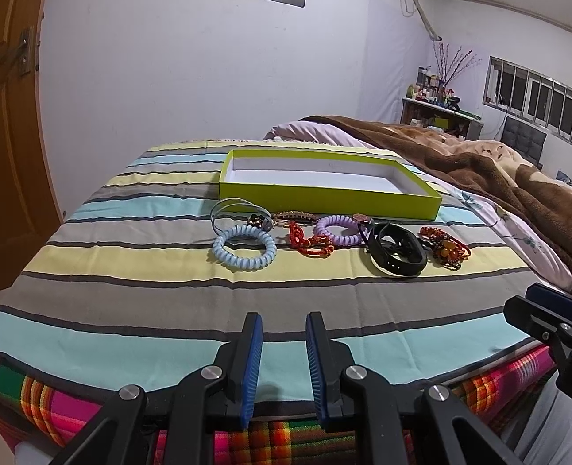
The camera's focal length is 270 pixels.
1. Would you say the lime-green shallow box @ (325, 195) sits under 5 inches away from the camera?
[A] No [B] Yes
[A] No
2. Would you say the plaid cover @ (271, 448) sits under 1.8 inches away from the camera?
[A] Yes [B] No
[B] No
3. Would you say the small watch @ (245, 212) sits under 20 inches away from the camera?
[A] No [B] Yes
[B] Yes
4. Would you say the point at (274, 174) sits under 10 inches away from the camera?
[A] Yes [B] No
[B] No
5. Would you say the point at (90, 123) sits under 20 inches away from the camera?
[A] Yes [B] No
[B] No
